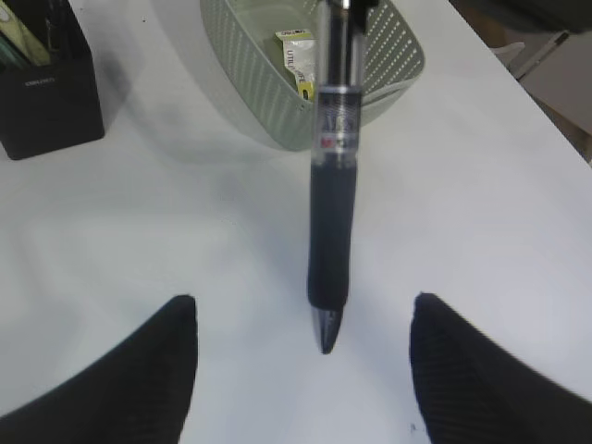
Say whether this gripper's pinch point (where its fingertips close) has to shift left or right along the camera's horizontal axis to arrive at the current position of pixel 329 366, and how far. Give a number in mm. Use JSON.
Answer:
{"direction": "right", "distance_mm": 25}

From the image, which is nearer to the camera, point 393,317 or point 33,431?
point 33,431

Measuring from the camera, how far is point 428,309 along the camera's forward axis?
0.348 feet

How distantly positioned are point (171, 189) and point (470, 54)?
1.391ft

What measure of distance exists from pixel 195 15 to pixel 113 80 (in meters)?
0.123

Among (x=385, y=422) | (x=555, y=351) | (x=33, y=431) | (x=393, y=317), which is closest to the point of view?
(x=33, y=431)

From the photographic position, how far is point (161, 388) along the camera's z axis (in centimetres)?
9.3

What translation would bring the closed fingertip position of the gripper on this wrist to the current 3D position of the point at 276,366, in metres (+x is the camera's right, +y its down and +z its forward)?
(-0.018, 0.092, 0.235)

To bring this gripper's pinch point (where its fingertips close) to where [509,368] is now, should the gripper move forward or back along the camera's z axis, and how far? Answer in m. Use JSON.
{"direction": "back", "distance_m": 0.039}

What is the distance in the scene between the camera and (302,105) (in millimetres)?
368

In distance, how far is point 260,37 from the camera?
0.489 m

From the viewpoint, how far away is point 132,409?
78 millimetres

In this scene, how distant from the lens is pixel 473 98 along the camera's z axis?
21.80 inches

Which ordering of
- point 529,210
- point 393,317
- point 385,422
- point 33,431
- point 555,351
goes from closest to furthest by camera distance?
point 33,431 → point 385,422 → point 393,317 → point 555,351 → point 529,210

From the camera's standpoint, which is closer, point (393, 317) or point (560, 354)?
point (393, 317)

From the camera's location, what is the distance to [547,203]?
51.3 centimetres

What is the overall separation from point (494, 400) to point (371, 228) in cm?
36.4

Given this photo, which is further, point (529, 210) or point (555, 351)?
point (529, 210)

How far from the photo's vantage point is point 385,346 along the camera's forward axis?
1.274 ft

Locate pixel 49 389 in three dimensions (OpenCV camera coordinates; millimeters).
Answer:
(-166, 123, 310)

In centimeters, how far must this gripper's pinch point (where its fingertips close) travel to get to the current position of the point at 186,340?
3.1

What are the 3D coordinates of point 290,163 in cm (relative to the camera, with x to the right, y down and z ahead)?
(-0.5, -4.3, 44.0)

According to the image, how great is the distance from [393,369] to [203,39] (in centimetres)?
37.0

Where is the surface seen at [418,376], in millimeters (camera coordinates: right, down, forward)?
(30, 41, 113)

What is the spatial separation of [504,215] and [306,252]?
0.231m

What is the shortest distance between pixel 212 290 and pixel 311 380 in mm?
105

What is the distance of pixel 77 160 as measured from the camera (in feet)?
1.258
